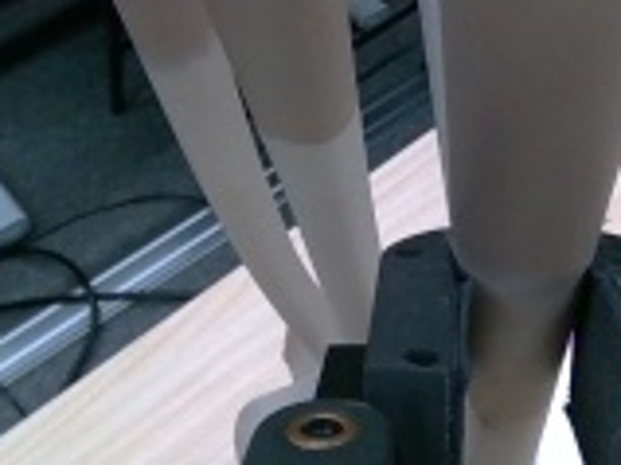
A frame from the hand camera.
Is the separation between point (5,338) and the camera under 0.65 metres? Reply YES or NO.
NO
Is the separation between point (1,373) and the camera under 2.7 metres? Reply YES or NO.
YES
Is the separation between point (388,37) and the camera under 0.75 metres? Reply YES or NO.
NO
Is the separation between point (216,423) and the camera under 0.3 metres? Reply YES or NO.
NO
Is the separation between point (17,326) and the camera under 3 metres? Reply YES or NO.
YES
